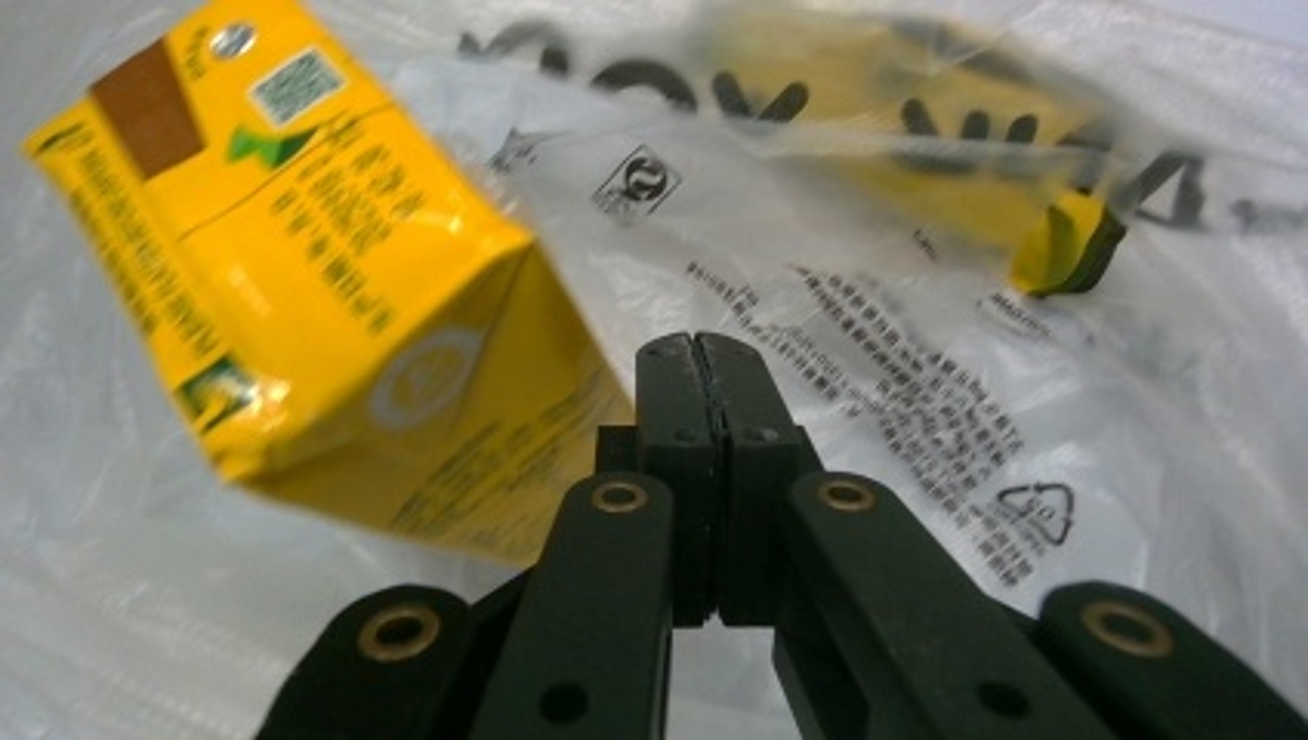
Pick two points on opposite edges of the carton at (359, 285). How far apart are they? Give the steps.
True span ≈ 3.8 cm
Edges: (182, 411), (483, 197)
Span in the image = √((483 − 182)² + (411 − 197)²) = 369 px
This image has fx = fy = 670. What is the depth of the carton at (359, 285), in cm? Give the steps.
Distance = focal length × true span ÷ span in the image = 670 × 3.8 ÷ 369 = 6.9 cm
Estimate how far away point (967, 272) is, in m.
0.165
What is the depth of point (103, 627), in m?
0.174
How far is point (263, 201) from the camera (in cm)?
7.4
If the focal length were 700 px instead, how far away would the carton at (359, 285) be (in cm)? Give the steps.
Distance = focal length × true span ÷ span in the image = 700 × 3.8 ÷ 369 = 7.2 cm
